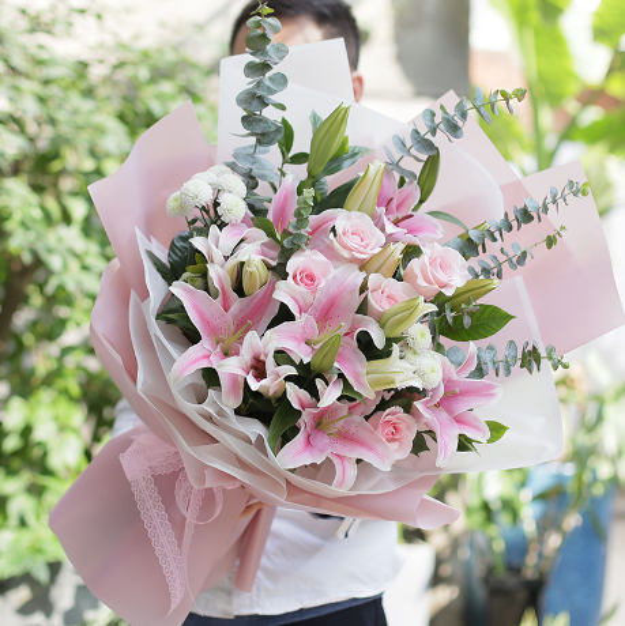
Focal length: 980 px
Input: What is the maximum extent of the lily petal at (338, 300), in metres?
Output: ~0.09 m
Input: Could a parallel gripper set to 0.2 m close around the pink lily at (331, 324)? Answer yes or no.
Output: yes
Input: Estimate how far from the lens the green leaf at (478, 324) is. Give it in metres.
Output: ~1.26 m
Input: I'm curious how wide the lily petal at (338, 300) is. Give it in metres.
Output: ~0.05 m
